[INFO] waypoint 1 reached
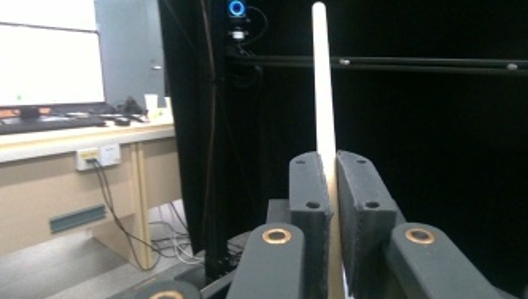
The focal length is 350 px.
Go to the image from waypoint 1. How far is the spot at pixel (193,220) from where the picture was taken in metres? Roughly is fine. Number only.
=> 1.6
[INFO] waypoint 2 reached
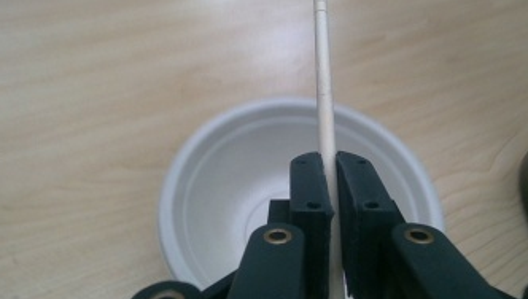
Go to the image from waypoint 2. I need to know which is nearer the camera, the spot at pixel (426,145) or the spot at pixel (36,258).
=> spot at pixel (36,258)
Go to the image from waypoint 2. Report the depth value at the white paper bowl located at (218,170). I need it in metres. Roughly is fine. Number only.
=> 0.2
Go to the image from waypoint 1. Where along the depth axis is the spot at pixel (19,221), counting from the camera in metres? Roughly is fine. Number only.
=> 1.3
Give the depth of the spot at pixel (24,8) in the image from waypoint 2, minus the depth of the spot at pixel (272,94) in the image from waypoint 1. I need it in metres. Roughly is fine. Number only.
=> -1.2
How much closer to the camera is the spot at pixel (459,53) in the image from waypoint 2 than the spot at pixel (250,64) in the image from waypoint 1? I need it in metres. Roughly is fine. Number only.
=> 1.2
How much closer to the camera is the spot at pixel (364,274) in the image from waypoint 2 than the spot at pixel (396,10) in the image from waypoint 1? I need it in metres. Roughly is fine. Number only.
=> 1.0
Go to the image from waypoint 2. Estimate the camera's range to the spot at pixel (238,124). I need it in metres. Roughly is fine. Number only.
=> 0.2
